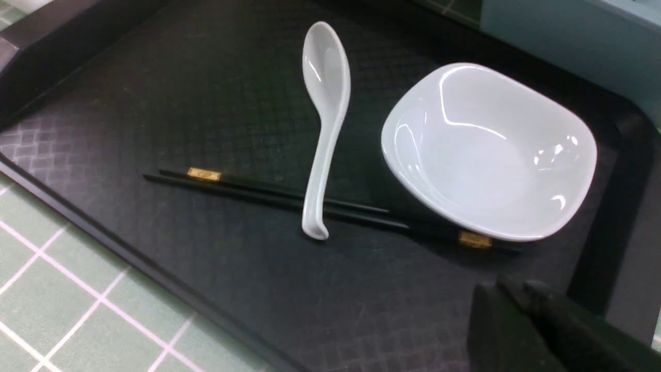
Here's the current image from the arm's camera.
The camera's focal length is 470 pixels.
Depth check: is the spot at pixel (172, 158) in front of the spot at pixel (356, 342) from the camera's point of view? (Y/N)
N
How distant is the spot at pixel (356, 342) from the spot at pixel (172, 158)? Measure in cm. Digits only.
16.9
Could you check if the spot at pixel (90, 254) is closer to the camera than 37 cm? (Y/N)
Y
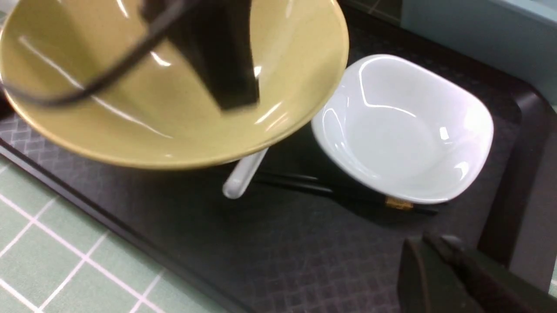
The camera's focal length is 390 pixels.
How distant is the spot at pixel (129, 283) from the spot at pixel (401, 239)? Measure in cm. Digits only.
18.6
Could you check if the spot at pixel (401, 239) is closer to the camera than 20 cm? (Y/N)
N
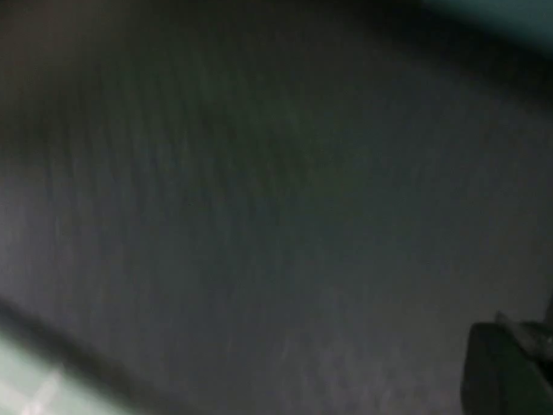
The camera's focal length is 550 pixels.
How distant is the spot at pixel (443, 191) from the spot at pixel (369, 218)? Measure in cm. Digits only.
4.4
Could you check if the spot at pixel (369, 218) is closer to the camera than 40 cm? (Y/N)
Y
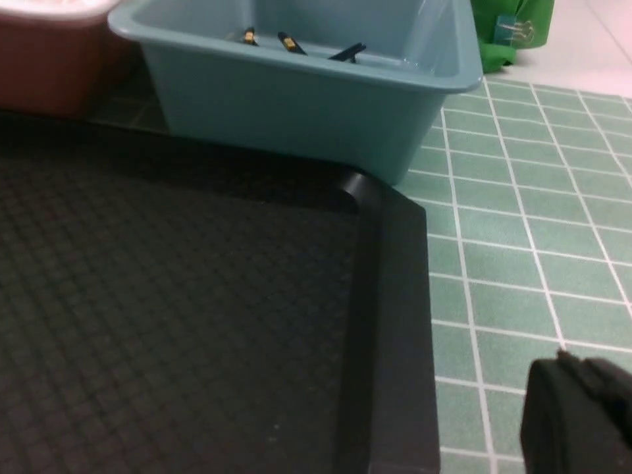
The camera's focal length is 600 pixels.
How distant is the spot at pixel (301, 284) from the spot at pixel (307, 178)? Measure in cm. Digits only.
10.4
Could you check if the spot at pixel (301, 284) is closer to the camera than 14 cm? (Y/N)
N
